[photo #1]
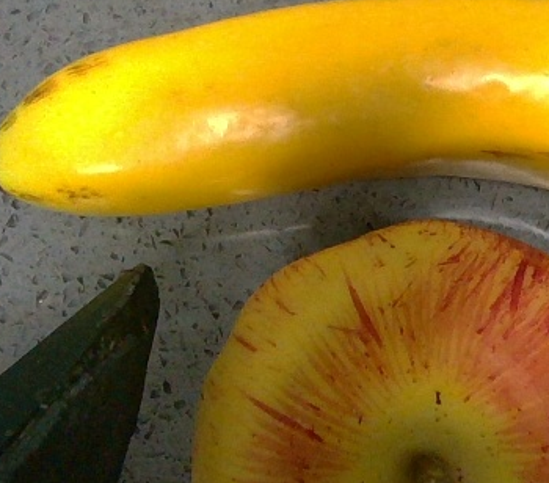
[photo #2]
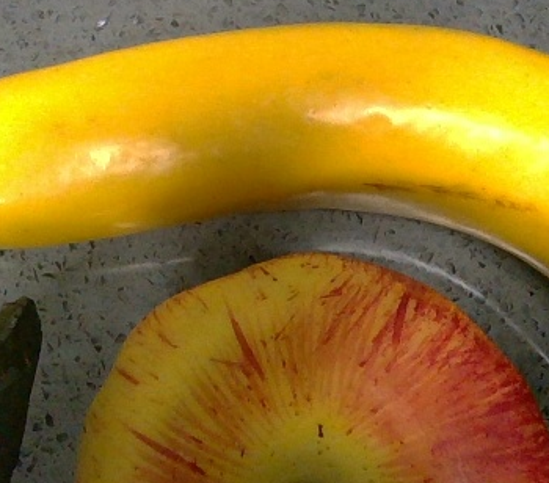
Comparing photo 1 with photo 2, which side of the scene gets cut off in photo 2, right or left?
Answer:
left
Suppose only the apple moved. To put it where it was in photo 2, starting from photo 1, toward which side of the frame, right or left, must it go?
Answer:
left
